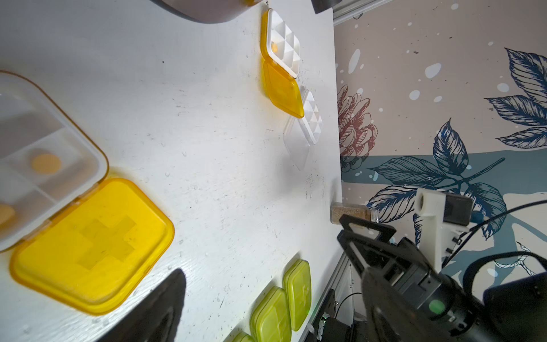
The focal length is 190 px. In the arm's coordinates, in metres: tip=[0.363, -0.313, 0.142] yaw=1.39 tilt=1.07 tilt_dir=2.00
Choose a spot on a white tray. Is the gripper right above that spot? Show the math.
White tray: at (280, 36)
Where the gripper would land: (153, 236)
Gap right in the image ~ 0.166 m
Gap up in the image ~ 0.254 m
Image right, in the arm's axes = (cos(yaw), sin(yaw)) = (cos(1.39), sin(1.39)) = (0.180, 0.984)
Image up, in the arm's axes = (-sin(yaw), cos(yaw)) = (-0.984, 0.180)
Move = gap right * image right + gap up * image up = 0.166 * (0.180, 0.984) + 0.254 * (-0.984, 0.180) = (-0.220, 0.209) m
Goal = tip + move = (0.363, -0.313) + (-0.220, 0.209) = (0.143, -0.104) m
Length of the move = sqrt((-0.220)**2 + 0.209**2) = 0.303 m
Lined up (within 0.02 m)? 0.303 >= 0.02, so no
